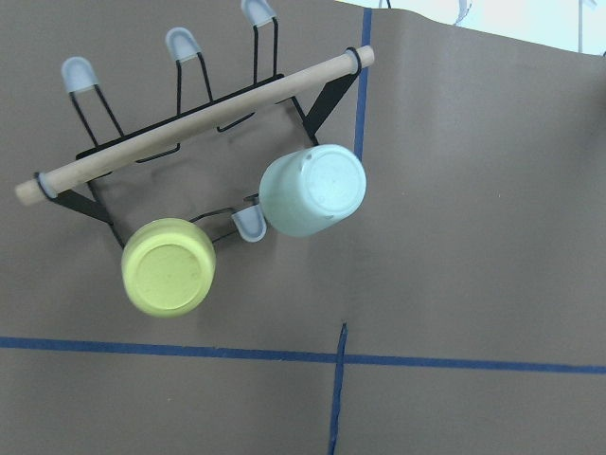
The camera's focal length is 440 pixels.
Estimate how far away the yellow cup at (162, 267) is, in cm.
28.6
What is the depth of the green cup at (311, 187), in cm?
34.9
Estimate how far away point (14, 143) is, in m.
0.43
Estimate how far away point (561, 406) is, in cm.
53.3
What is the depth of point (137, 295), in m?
0.29
